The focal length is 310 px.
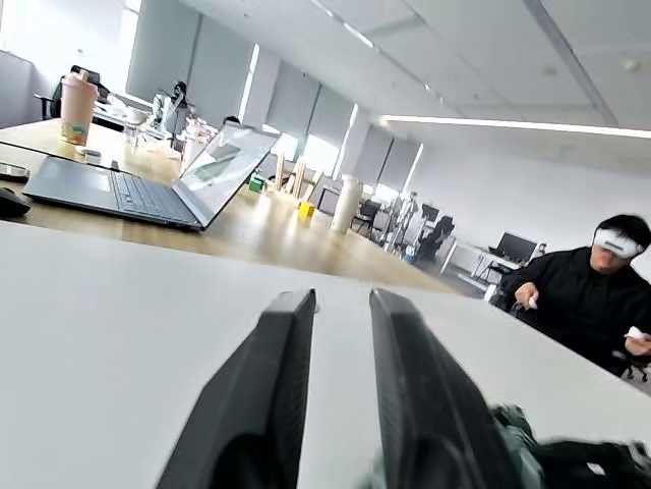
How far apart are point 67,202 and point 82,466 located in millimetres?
400

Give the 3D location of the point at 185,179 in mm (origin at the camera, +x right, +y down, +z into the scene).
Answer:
(-329, -191, 687)

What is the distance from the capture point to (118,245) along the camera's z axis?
33.6 centimetres

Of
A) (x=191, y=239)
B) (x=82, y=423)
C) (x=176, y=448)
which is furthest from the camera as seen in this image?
(x=191, y=239)

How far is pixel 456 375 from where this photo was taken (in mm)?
62

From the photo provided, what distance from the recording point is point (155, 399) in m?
0.184

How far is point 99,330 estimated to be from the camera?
0.715 feet

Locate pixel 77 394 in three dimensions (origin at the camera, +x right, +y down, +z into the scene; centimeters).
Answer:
(-14.2, 7.2, 17.0)

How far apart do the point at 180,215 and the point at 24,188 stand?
192 mm

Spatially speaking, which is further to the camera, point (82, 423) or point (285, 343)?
point (82, 423)

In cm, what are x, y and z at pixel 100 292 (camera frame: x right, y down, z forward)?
(-19.4, 2.3, 25.6)

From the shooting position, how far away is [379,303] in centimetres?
8.3

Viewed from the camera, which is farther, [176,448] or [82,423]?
[82,423]

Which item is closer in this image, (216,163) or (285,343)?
(285,343)

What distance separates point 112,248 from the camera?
0.327 m

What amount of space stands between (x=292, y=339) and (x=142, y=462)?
14.1 centimetres

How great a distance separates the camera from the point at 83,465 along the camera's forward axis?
14.0 centimetres

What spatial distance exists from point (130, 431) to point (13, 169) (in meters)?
0.521

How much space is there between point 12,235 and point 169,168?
0.733 m

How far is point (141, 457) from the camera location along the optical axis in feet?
0.501

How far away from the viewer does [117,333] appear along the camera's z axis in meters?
0.222

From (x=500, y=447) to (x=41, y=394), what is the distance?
0.218 meters

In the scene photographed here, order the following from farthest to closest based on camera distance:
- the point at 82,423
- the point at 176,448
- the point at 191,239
the point at 191,239 > the point at 82,423 > the point at 176,448
